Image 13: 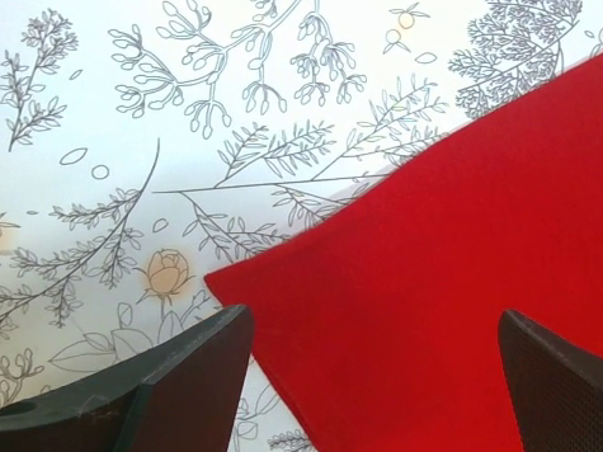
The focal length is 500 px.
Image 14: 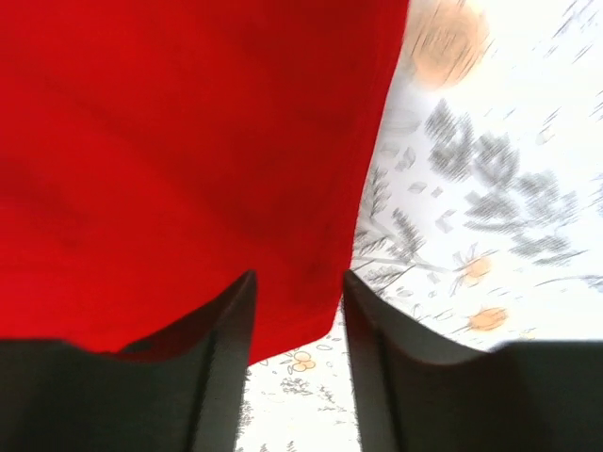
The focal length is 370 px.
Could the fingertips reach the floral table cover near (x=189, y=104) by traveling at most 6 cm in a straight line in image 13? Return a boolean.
false
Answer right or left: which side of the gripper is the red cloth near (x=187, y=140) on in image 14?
left
